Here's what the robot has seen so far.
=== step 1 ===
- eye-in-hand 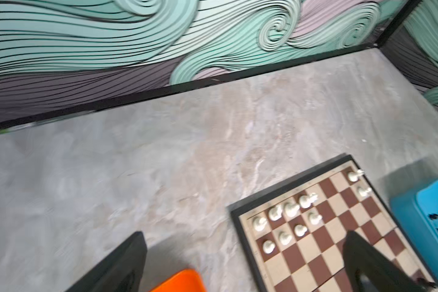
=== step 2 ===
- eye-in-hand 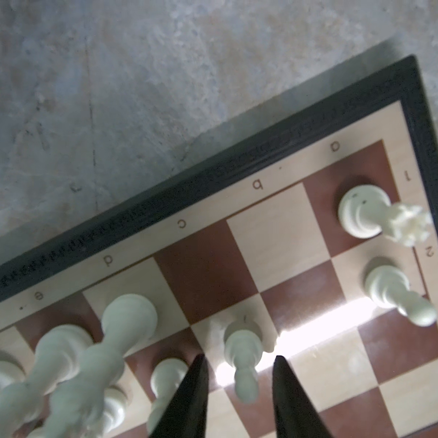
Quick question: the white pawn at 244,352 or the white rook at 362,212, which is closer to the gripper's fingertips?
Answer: white pawn
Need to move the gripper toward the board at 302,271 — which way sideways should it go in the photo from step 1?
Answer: right
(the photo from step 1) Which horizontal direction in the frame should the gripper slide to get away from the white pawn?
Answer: left
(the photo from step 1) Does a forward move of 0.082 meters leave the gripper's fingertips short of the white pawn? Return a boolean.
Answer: True
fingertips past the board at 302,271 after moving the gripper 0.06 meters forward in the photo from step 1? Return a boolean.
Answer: False
